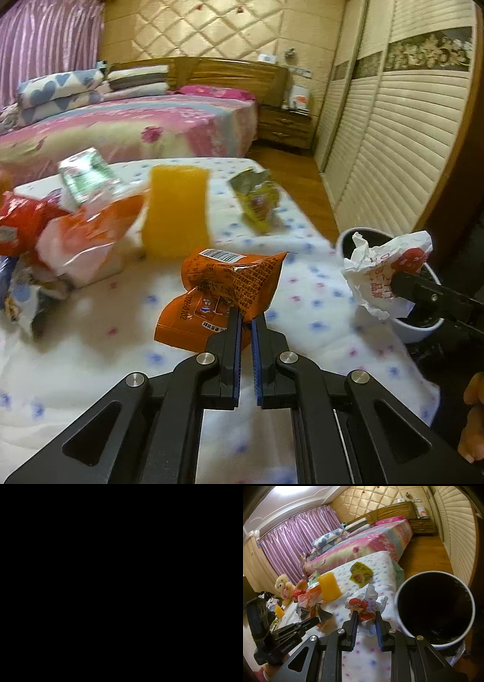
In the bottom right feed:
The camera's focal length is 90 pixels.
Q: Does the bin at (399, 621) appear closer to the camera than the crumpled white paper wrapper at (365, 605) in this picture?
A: No
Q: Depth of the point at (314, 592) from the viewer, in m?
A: Approximately 0.262 m.
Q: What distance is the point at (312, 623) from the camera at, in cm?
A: About 15.0 cm from the camera.
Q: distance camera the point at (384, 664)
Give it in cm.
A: It's 10.1 cm away.
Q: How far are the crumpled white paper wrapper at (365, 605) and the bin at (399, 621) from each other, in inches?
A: 3.4 in or so.
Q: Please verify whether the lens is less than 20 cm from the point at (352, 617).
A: Yes
